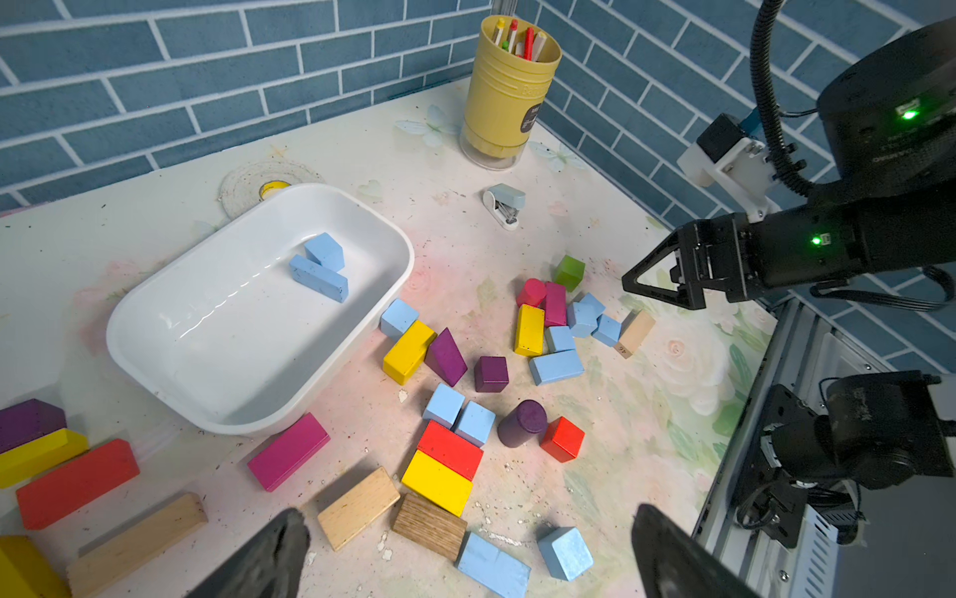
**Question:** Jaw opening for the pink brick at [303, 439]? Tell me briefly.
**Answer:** Somewhere near 3.0 cm.

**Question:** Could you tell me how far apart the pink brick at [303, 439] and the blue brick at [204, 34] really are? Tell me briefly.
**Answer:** It's about 43.5 cm.

